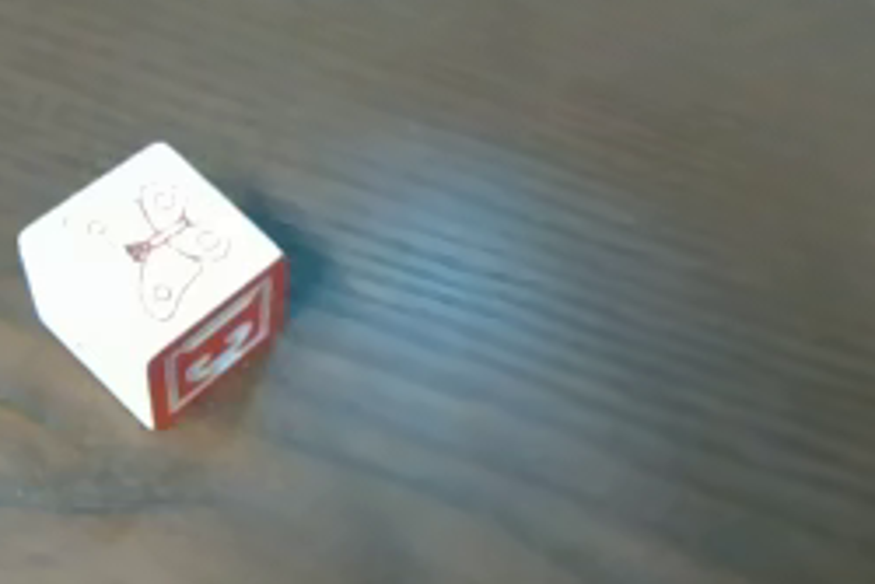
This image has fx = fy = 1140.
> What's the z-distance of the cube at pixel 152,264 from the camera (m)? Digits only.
0.180
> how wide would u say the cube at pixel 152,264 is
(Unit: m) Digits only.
0.039
